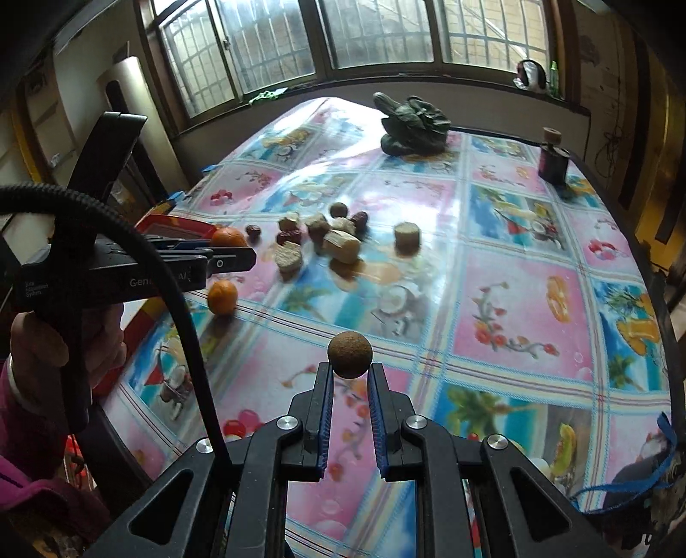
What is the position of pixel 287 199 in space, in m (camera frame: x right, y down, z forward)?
(-0.087, -0.159, 0.369)

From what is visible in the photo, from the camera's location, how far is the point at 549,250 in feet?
0.720

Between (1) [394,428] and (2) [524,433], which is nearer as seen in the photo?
(1) [394,428]

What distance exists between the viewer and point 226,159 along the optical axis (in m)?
0.473

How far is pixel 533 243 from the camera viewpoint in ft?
0.756

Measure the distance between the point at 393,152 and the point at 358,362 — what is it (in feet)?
1.422

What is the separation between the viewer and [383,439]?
0.243ft

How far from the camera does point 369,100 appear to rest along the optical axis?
1017mm

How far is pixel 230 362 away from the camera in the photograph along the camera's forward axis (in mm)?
206

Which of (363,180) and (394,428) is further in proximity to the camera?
(363,180)

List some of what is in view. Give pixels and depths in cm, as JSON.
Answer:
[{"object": "small brown round fruit", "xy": [350, 350], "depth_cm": 12.0}]

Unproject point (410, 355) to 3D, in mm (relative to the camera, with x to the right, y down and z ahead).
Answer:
(47, 36, 184)

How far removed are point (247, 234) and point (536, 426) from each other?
37.2 cm

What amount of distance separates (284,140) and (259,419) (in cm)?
51.9

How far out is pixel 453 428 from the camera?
5.71 inches

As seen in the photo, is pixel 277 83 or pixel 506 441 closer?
pixel 506 441

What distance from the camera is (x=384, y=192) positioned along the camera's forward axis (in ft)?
1.090

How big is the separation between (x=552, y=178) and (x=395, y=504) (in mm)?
492
